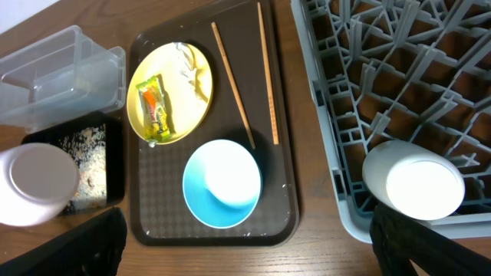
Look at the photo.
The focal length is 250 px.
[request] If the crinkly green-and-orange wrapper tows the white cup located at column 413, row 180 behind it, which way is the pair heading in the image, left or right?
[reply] Left
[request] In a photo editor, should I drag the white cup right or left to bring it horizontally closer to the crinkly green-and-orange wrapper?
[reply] Left
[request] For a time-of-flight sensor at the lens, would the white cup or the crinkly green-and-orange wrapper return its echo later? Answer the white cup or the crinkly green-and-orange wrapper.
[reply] The crinkly green-and-orange wrapper
